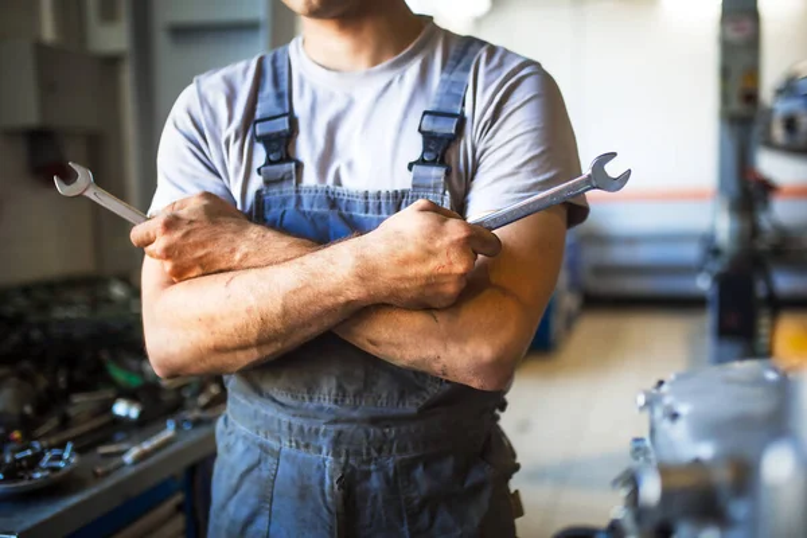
Q1. The overall strap seen at (444, 119) width?
A1. I'd put it at 0.04 meters.

Q2. I'd like the distance from the camera to the gray t-shirt.
A2. The gray t-shirt sits about 1.30 meters away.

Q3. What's the distance between the overall strap seen at (444, 119) and the gray t-shirt seen at (375, 128)?
A3. It's about 0.09 meters.

